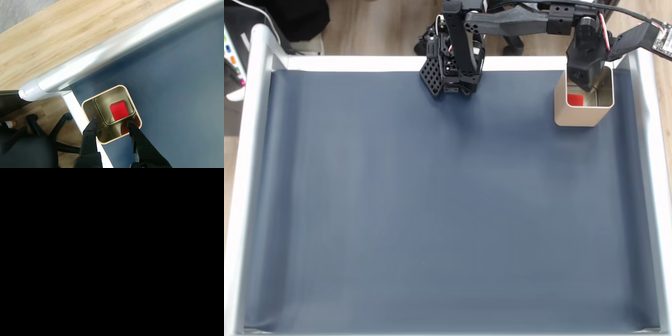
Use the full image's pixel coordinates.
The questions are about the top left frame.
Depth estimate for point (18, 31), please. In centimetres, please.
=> 103 cm or so.
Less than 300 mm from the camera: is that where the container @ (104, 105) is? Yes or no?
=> yes
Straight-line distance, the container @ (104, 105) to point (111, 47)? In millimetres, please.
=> Roughly 122 mm.
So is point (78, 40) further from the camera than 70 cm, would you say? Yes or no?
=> yes
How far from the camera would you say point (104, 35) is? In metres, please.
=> Somewhere near 0.94 m.
